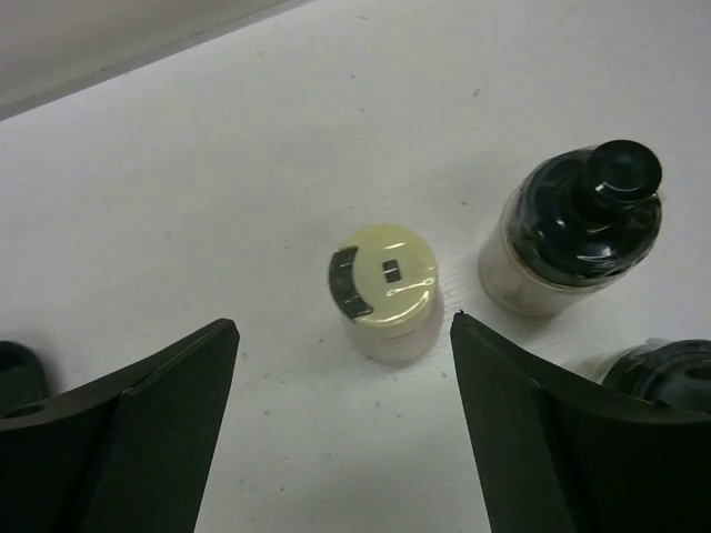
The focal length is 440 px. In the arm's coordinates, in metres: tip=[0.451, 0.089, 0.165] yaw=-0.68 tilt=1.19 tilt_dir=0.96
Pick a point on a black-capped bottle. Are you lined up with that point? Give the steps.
Black-capped bottle: at (581, 221)
Spot straight below the gripper: (386, 366)
Offset right in the image ≈ 0.091 m
Offset up in the image ≈ 0.043 m
Image right, in the arm's axes = (cos(yaw), sin(yaw)) = (cos(-0.68), sin(-0.68)) = (0.778, -0.629)
Image up, in the arm's axes = (-sin(yaw), cos(yaw)) = (0.629, 0.778)
Move = offset right × image right + offset up × image up = 0.091 × (0.778, -0.629) + 0.043 × (0.629, 0.778) = (0.098, -0.024) m
New position = tip + move = (0.451, 0.089) + (0.098, -0.024) = (0.549, 0.065) m
Distance to move = √(0.098² + (-0.024)²) = 0.101 m
Lined up (within 0.02 m)? 0.101 ≥ 0.02, so no
